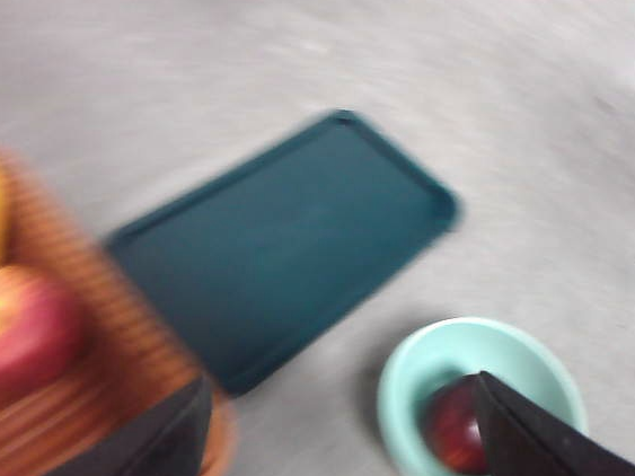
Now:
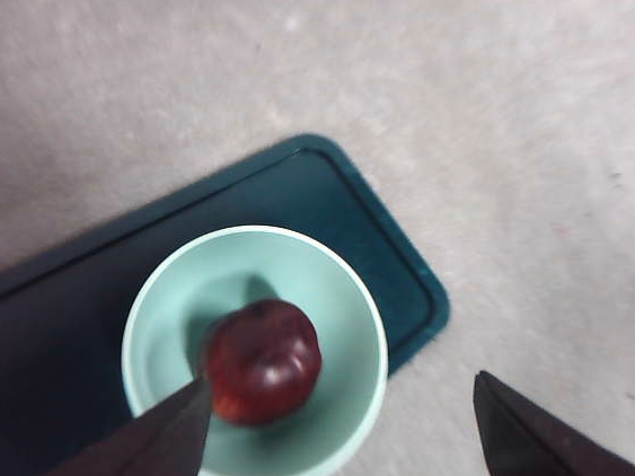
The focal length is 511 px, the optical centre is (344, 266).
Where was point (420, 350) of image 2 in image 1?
[442, 238]
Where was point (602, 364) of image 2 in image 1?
[611, 238]
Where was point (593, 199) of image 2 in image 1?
[586, 122]
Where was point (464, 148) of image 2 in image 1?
[463, 103]
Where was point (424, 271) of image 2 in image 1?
[442, 185]
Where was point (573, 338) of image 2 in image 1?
[580, 222]
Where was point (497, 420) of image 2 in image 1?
on the gripper
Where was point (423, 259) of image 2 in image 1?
[436, 177]
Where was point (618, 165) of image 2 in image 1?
[608, 95]
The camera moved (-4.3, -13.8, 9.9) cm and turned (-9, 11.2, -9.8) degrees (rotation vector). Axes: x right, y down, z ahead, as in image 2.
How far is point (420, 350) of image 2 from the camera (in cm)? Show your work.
Same point in image 1: (442, 238)
Lens distortion: small
With the camera's turn undone = (442, 238) rotated by (9, -11.2, 9.8) degrees = (352, 166)
Shift in y = 166 − 350 = -184 px
Pixels from centre = 166 − 266 = -100 px
Depth = (focal length × move down − pixels from centre × move ahead) ÷ shift = (511 × (-13.8) − (-100) × 9.9) ÷ (-184) = (-7051.8 − (-990)) ÷ (-184) = -6061.8 ÷ (-184) = 32.9 cm
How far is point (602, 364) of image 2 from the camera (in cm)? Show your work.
Same point in image 1: (611, 238)
Lens distortion: small
With the camera's turn undone = (611, 238) rotated by (9, -11.2, 9.8) degrees = (505, 197)
Shift in y = 197 − 364 = -167 px
Pixels from centre = 197 − 266 = -69 px
Depth = (focal length × move down − pixels from centre × move ahead) ÷ shift = (511 × (-13.8) − (-69) × 9.9) ÷ (-167) = (-7051.8 − (-683.1)) ÷ (-167) = -6368.7 ÷ (-167) = 38.1 cm
